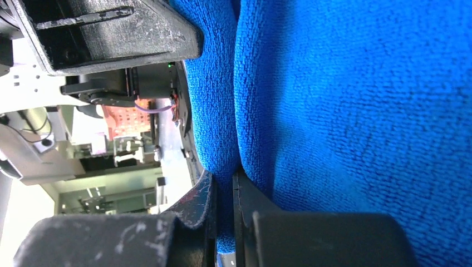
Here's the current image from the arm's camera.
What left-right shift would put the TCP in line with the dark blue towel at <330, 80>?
37 millimeters right
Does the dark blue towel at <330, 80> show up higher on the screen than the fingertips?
yes
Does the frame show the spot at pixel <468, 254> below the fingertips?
yes
